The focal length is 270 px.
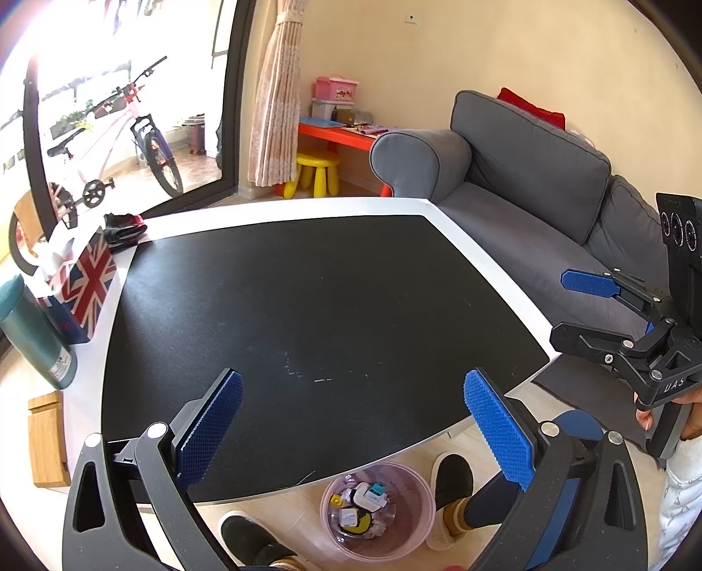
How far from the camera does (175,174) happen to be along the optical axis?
1.345 m

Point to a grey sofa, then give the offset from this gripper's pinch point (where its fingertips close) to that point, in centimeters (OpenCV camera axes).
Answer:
(526, 185), offset (73.6, -51.8, 77.7)

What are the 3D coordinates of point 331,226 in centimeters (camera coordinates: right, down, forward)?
(-4.4, -13.9, 51.3)

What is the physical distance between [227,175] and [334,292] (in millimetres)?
1397

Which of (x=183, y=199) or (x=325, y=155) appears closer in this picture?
(x=183, y=199)

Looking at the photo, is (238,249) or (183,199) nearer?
(238,249)

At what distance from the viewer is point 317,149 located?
1.468 meters

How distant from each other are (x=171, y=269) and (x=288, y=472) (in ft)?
1.139

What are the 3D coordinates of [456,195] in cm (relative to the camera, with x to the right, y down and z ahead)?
(35.6, -36.0, 85.1)

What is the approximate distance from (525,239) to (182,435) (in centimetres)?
91.4

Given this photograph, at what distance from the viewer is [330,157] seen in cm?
138.3

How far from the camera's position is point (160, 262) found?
36.5cm

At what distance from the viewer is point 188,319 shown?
0.304 meters

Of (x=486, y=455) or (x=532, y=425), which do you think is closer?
(x=532, y=425)

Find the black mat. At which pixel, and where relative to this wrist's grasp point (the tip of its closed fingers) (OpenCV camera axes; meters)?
(306, 286), offset (-0.068, -0.052, 0.254)

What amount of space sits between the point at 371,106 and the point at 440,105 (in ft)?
1.463

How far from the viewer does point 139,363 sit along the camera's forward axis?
24.2 cm

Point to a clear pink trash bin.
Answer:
[377, 511]

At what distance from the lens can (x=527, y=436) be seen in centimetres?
6.2

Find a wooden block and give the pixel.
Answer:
(45,439)

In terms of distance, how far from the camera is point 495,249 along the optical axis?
2.140 feet
